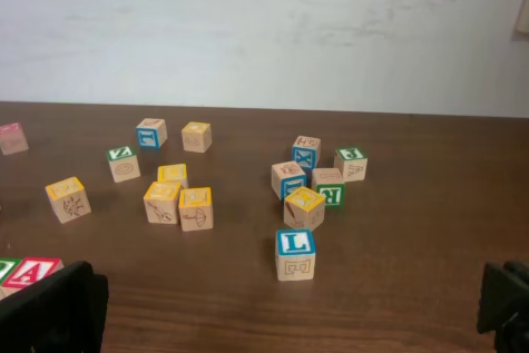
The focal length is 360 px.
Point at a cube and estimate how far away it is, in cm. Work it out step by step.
Pixel: (295, 251)
Opposite edges: (295, 229), (295, 280)
Apparent span = 280 - 229 = 51 px
True span ~ 4.1 cm
Distance = focal length * true span / apparent span = 360 * 4.1 / 51 = 28.9 cm
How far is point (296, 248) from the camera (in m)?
0.295
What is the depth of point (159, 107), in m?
0.629
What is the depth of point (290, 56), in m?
0.582
